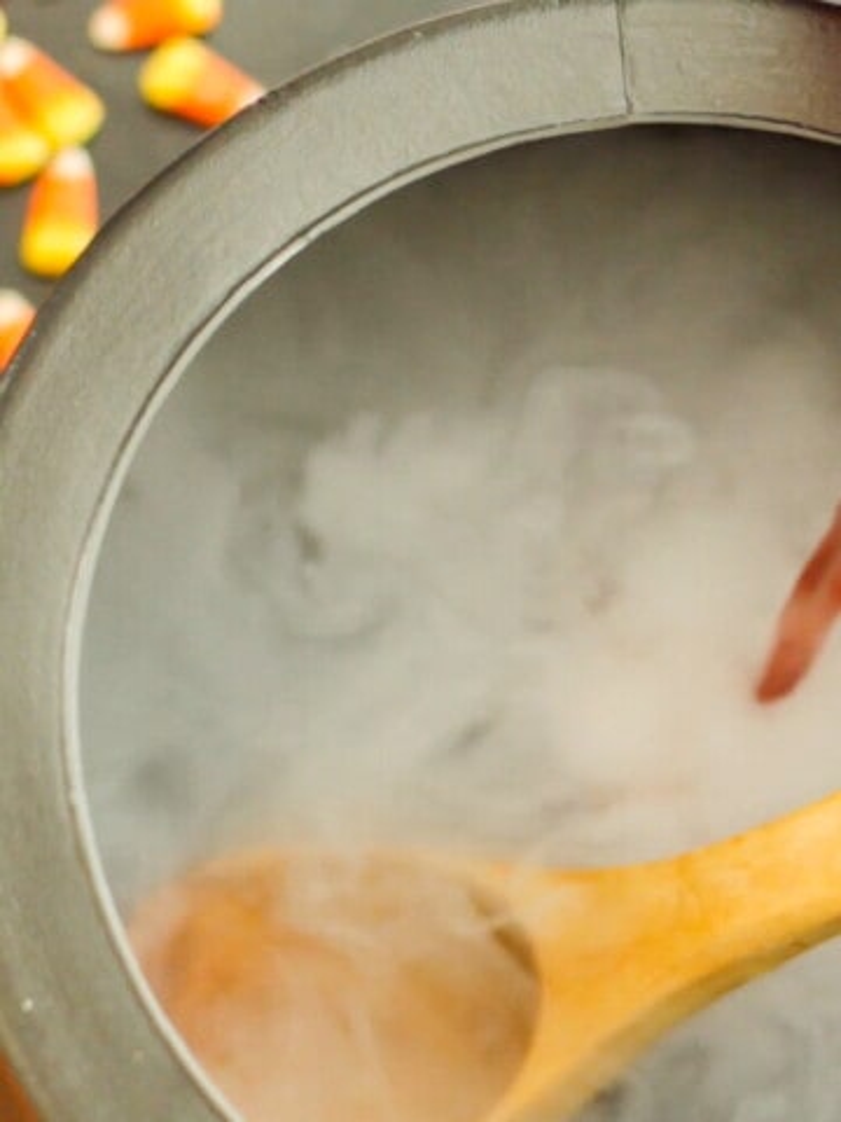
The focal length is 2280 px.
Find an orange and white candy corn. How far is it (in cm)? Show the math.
Location: (59, 213)
Edges: (43, 274), (80, 148)
Apparent size = sqrt((80 - 43)^2 + (274 - 148)^2) = 131 px
True size ≈ 2.1 cm
Depth = focal length * true size / apparent size = 2280 * 2.1 / 131 = 36.5 cm
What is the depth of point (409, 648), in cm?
34.3
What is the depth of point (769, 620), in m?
0.353
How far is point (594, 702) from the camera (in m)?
0.351
